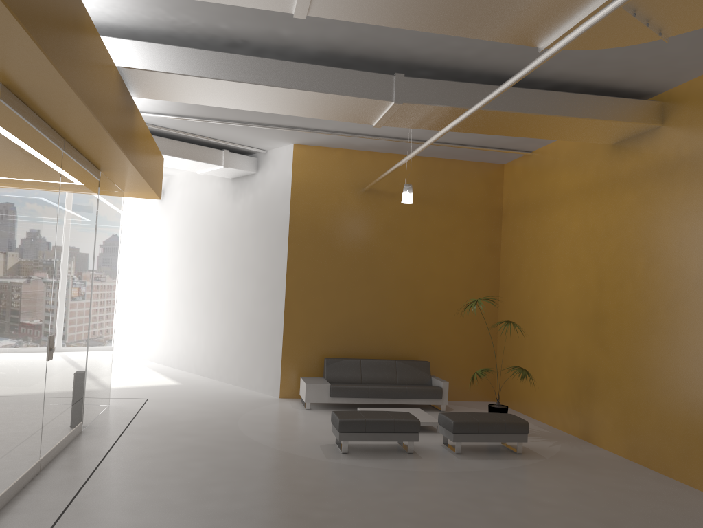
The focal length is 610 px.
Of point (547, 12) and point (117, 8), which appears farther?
point (117, 8)

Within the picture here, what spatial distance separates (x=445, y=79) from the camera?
7289mm

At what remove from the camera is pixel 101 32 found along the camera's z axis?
6.43m

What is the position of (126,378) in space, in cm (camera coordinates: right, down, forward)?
(-443, 225, 1200)

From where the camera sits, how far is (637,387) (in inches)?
295

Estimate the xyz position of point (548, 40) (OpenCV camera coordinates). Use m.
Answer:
(1.67, -1.89, 5.15)

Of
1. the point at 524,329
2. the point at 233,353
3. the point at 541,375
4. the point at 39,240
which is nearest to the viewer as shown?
the point at 39,240

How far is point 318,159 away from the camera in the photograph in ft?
35.9

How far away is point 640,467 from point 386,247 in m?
5.50

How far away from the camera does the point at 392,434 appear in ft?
23.9

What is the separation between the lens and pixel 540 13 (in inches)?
184

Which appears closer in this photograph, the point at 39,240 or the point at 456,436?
the point at 39,240

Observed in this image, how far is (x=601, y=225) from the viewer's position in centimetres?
843

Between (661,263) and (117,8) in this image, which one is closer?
(117,8)

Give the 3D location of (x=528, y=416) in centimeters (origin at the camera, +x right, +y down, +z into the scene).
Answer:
(295, 253, 1015)

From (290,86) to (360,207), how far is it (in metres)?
4.74

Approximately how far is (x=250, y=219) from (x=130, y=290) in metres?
6.01

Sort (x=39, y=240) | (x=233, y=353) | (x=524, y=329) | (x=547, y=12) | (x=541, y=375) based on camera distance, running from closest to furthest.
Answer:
(x=547, y=12) < (x=39, y=240) < (x=541, y=375) < (x=524, y=329) < (x=233, y=353)

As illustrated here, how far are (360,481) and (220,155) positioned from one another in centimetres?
703

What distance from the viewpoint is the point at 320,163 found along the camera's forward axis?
11.0m

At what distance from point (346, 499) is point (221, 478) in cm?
132

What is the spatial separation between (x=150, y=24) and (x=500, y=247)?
756 centimetres

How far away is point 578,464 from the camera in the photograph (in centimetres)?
725
